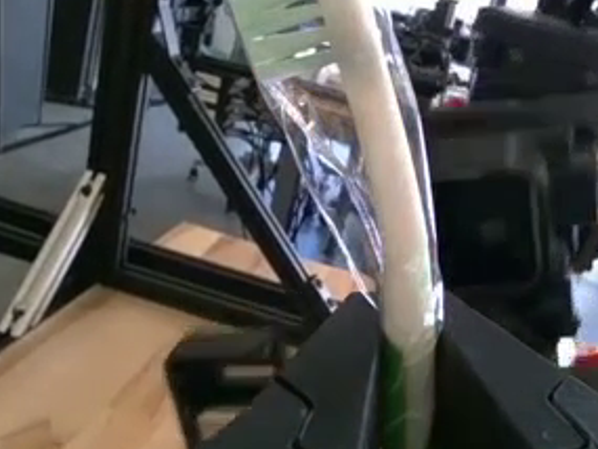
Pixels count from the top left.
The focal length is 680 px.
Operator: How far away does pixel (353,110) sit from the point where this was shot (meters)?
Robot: Maybe 0.085 meters.
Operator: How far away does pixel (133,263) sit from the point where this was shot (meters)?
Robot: Maybe 0.689 meters.
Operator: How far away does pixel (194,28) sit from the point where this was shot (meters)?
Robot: Maybe 1.730 meters.
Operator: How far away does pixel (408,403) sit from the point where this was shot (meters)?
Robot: Maybe 0.088 meters.
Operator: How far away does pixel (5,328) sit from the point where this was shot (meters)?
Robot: Maybe 0.551 meters.
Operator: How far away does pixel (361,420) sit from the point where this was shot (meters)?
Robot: Maybe 0.067 meters.
